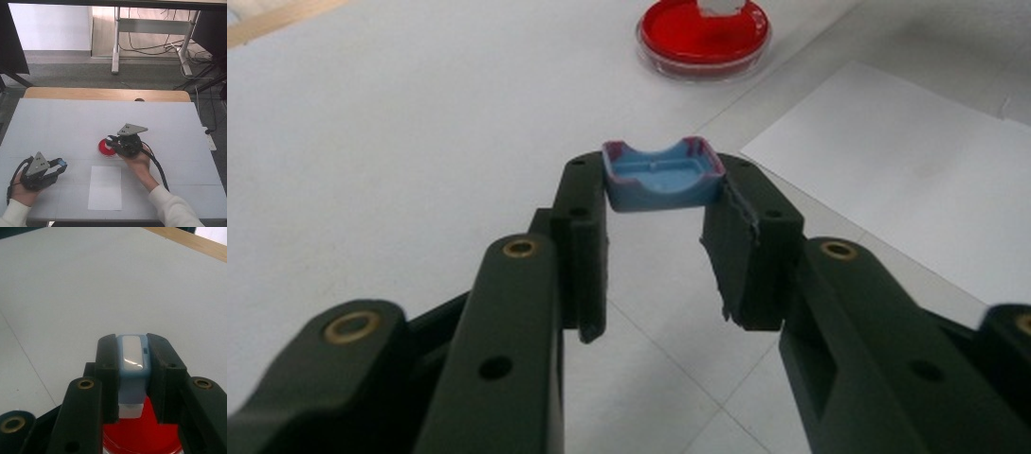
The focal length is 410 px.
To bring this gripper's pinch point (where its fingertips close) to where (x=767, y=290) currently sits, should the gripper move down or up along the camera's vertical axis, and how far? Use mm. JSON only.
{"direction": "down", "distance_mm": 17}

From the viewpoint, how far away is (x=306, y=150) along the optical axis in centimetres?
22.1

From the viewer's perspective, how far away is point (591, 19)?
0.282m

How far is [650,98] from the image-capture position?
231mm

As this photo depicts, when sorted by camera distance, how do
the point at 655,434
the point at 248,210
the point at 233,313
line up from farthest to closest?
the point at 248,210
the point at 233,313
the point at 655,434

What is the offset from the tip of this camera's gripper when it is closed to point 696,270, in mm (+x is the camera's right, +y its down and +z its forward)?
(22, 22, 58)

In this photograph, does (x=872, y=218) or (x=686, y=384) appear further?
(x=872, y=218)

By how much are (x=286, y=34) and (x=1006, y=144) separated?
0.449 meters

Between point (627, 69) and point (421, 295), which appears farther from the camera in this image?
point (627, 69)

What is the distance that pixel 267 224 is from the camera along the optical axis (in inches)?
7.59

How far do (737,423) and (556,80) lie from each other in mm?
204

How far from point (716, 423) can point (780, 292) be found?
72mm

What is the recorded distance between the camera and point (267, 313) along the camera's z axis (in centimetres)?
16.5

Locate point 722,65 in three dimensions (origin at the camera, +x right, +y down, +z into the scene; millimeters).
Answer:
(52, -90, 227)

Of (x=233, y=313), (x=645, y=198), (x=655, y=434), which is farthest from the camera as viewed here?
(x=233, y=313)

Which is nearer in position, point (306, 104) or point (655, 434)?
point (655, 434)

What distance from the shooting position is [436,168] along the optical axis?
0.684 feet

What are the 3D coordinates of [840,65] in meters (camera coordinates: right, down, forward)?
(0.123, -0.095, 0.238)

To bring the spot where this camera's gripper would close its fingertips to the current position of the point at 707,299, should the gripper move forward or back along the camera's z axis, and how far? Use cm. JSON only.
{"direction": "forward", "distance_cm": 5.1}

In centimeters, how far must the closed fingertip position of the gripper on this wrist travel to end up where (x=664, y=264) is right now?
6.5

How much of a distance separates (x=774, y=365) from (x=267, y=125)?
29.5 centimetres

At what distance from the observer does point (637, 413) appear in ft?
0.448

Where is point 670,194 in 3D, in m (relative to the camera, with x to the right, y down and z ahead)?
(0.008, -0.007, 0.082)

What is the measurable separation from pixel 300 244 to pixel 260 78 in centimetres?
15.9

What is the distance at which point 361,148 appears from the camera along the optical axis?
22.0 cm

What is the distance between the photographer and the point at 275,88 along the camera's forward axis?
257mm
